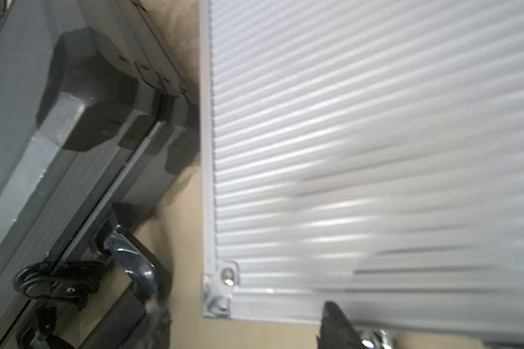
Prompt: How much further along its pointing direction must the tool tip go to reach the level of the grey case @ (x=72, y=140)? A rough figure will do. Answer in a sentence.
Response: The approach-axis offset between the TCP and the grey case @ (x=72, y=140) is 4 inches.

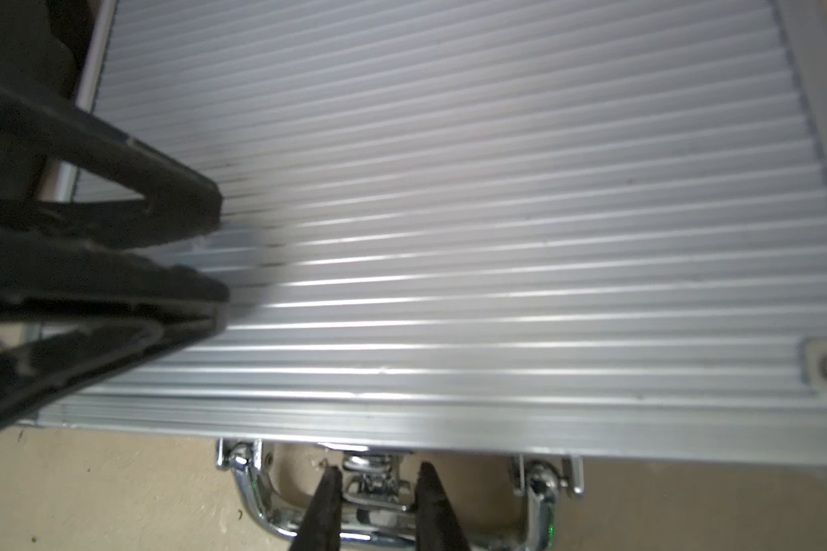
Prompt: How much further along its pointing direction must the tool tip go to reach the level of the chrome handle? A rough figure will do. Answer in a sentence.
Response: The approach-axis offset between the TCP and the chrome handle is 1 inch.

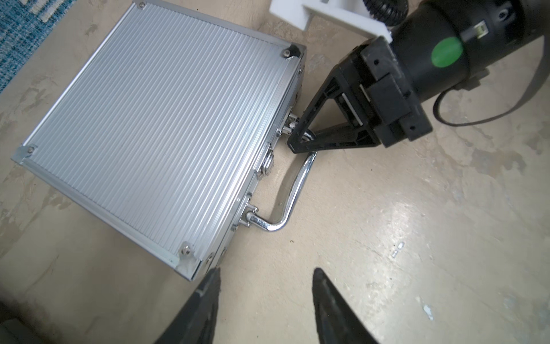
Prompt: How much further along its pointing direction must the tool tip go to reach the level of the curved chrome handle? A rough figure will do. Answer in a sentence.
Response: The approach-axis offset between the TCP and the curved chrome handle is 3 inches.

